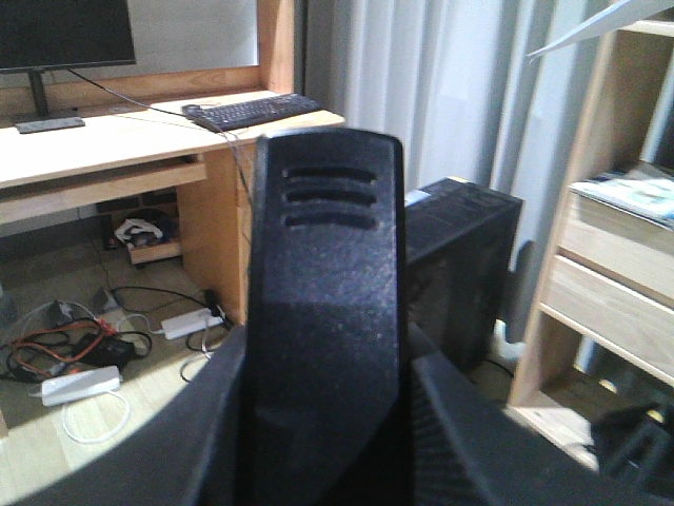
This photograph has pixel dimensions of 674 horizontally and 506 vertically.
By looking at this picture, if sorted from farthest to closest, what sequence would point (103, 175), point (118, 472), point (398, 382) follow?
point (103, 175) > point (398, 382) > point (118, 472)

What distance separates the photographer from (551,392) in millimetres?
1382

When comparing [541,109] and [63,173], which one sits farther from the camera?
[541,109]

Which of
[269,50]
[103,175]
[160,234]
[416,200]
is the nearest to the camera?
[103,175]

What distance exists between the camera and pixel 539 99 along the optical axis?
1501mm

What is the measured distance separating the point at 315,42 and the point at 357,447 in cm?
234.5

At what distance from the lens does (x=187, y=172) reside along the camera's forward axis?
137.7 centimetres

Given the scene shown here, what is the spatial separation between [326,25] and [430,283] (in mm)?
1375

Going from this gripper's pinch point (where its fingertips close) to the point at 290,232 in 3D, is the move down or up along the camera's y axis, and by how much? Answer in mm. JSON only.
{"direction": "up", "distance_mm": 29}

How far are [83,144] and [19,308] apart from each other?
2.858 ft

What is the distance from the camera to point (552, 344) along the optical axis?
1.303m

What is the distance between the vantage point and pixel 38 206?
1178 millimetres

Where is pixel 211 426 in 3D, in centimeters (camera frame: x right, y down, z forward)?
(-1.7, 2.9, 7.6)

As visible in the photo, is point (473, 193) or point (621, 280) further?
point (473, 193)

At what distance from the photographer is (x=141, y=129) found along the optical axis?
145.0cm

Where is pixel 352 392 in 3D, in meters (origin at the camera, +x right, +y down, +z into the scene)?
(0.005, 0.030, 0.094)

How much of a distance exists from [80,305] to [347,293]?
1.983 meters

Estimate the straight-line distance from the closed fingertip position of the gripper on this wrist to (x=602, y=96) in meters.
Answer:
1.101

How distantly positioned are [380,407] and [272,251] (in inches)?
1.45

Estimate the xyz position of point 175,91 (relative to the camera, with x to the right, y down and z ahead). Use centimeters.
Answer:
(-51.5, -46.8, 179.0)

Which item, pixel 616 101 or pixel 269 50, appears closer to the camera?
pixel 616 101

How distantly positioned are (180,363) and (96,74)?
94.4 centimetres

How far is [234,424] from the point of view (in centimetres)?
8.7

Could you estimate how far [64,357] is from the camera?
1.527 meters

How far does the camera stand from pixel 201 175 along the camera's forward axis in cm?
140.9

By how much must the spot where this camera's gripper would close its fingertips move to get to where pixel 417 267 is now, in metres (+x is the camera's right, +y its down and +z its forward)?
(0.208, 0.059, 1.059)

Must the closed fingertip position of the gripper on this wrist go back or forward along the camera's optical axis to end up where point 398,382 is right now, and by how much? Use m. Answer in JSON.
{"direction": "back", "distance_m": 0.026}
